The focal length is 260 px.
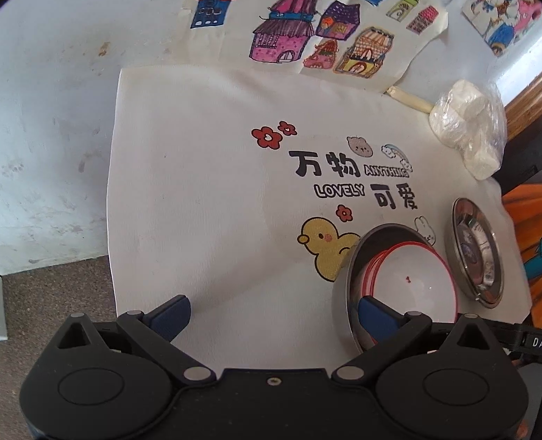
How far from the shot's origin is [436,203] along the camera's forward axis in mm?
322

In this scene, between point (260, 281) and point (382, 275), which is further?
point (260, 281)

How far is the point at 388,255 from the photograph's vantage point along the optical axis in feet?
0.54

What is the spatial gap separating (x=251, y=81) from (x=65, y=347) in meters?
0.31

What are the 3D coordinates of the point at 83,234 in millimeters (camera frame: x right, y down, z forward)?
(-470, 29, 532)

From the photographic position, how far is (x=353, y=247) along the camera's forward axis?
173 mm

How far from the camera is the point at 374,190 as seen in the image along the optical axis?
0.910 feet

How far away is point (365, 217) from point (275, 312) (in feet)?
0.45

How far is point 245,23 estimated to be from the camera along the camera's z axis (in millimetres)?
241

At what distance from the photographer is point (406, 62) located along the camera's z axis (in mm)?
349

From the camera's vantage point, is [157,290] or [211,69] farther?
[211,69]

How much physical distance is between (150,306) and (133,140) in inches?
5.62

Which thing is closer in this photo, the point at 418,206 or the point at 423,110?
the point at 418,206

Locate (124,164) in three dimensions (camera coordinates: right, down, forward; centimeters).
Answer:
(-12.1, -4.8, 18.9)

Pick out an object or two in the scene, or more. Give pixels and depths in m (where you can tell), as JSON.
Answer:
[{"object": "brown floor", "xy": [44, 292]}, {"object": "steel bowl", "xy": [345, 295], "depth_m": 0.153}, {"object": "white cloth", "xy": [201, 204], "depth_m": 0.198}]

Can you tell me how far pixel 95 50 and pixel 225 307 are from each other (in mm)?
304

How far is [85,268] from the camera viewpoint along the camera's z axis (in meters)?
0.65

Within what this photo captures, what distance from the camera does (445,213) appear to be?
32.4 cm
